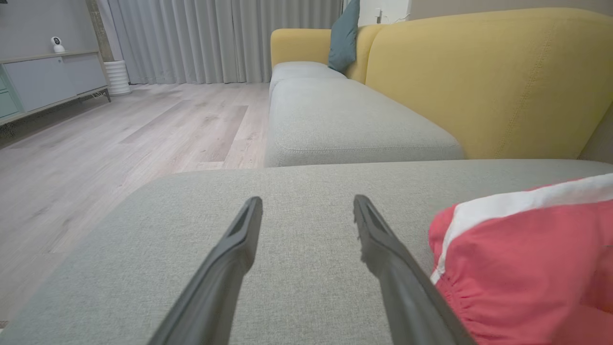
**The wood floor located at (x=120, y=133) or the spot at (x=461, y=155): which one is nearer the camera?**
The spot at (x=461, y=155).

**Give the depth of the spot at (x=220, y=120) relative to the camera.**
1881 mm.

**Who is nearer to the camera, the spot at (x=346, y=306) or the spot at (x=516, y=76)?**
The spot at (x=346, y=306).

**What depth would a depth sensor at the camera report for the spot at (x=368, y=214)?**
93 mm.

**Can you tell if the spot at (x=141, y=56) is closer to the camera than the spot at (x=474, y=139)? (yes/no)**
No.

